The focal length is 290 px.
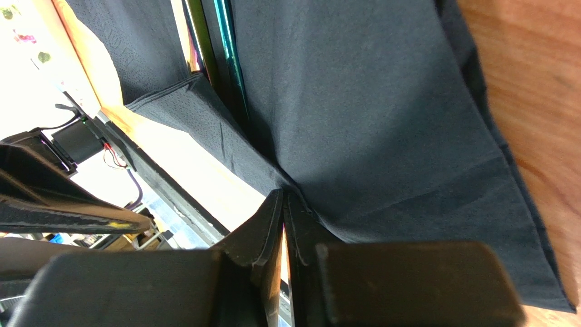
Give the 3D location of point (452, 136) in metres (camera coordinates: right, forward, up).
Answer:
(0.038, 0.067, 0.006)

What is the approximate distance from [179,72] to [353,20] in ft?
0.345

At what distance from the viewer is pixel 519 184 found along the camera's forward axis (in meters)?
0.065

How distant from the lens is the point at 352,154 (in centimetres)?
9.2

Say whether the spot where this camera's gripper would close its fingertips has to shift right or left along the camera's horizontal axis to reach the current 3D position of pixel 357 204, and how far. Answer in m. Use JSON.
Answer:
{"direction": "right", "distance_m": 0.027}

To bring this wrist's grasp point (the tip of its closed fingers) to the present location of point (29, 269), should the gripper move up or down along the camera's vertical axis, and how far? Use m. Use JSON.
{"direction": "down", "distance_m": 0.023}

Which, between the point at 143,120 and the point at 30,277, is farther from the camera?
the point at 143,120

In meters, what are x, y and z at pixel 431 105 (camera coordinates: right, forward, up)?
(0.033, 0.065, 0.013)

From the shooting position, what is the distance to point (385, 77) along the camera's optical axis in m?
0.068

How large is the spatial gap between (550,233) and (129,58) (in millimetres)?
202

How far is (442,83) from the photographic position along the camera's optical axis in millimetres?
61

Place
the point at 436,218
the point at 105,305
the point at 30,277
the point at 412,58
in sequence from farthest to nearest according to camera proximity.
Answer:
the point at 30,277
the point at 436,218
the point at 412,58
the point at 105,305

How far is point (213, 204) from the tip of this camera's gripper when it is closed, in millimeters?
164

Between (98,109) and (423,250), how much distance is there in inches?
18.87

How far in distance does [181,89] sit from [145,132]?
0.685ft

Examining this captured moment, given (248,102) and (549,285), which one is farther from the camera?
(248,102)

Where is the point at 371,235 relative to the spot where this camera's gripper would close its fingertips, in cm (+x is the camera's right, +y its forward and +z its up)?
(3.4, -3.4, -1.2)

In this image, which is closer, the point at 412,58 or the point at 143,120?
the point at 412,58

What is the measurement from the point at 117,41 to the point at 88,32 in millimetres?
85

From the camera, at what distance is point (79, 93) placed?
42.2 centimetres

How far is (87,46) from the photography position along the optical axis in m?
0.251

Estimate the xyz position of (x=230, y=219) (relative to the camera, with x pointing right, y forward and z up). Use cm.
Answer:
(-5.3, 27.9, -5.4)

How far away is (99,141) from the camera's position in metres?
0.496

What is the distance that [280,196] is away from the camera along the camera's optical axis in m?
0.133

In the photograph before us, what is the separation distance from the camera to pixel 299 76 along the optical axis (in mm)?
86

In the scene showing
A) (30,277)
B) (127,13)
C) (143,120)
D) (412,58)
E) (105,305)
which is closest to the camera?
(105,305)

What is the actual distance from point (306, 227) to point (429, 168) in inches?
1.59
